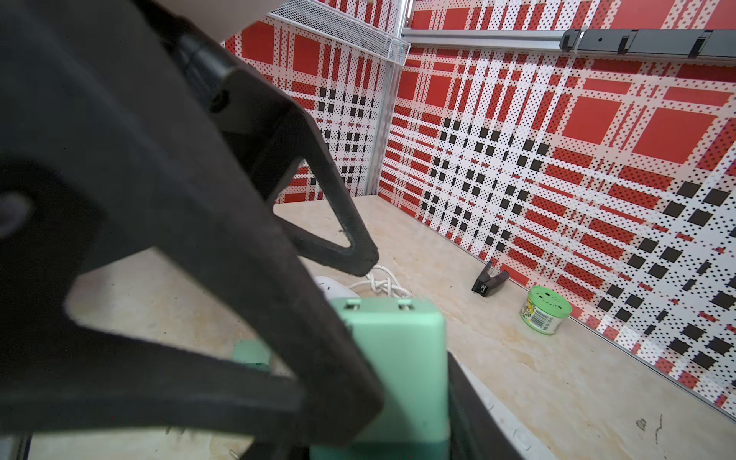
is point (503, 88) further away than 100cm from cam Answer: no
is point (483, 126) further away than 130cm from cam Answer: no
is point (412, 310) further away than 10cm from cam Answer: no
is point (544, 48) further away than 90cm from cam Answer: no
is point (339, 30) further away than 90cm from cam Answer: no
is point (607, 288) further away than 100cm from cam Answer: no
